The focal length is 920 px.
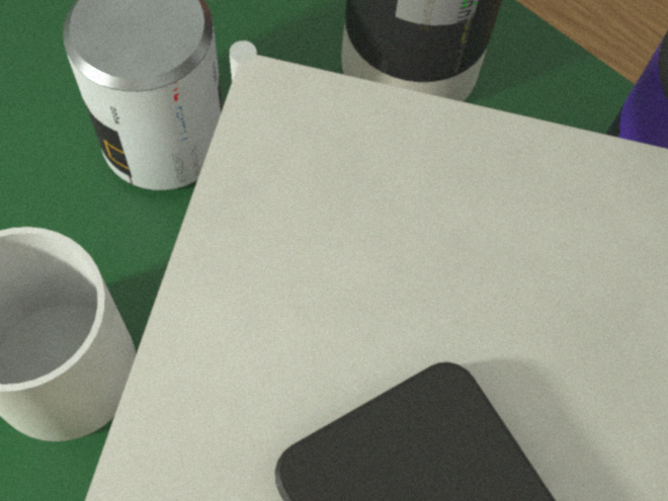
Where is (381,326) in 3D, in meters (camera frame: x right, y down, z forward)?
(0.016, 0.025, 0.304)

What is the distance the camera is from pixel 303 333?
0.302m

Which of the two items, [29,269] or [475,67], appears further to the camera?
[475,67]

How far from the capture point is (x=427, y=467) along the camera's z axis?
27.8 cm

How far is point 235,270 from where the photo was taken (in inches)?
12.22

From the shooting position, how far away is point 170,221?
53.4cm

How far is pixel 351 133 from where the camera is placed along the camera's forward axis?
335 millimetres

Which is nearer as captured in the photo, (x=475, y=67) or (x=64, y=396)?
(x=64, y=396)

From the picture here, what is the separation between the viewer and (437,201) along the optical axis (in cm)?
32.5

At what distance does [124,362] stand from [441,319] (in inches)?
8.44

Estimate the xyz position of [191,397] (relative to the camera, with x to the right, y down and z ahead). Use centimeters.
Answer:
(-4.5, 4.7, 29.2)

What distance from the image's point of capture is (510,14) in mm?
607

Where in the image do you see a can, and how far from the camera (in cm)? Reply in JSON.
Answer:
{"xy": [148, 82], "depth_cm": 44.1}

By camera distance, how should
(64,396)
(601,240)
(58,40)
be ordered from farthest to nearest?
1. (58,40)
2. (64,396)
3. (601,240)

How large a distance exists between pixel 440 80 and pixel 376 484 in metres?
0.313

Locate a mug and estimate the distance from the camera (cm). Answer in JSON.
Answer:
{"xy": [22, 335], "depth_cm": 49.7}

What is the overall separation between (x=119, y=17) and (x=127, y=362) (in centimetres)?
17.3

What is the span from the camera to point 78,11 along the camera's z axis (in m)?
0.455

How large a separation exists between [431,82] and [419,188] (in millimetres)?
222
